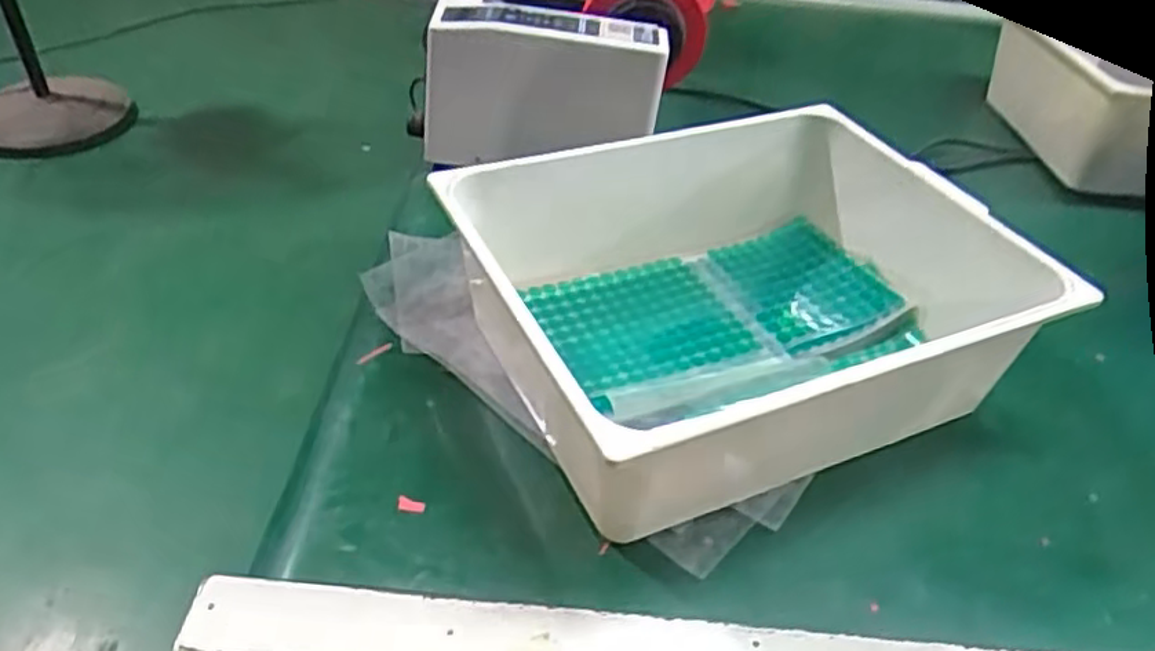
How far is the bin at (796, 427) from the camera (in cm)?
61.3
